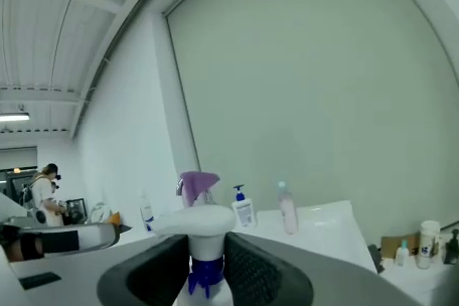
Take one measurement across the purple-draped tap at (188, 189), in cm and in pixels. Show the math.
Actual size: about 13.2 cm
Endpoints: (176, 189), (209, 189)
Size in the image = 209 - 176 = 33 px
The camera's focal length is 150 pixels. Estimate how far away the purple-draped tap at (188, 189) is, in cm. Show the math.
Depth = focal length * actual size / size in the image = 150 * 13.2 / 33 = 60.0 cm
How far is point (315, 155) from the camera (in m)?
0.595
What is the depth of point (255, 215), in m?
0.552
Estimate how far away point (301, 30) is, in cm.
53.8
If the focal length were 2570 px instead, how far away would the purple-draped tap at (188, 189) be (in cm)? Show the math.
Depth = focal length * actual size / size in the image = 2570 * 13.2 / 33 = 1028.0 cm
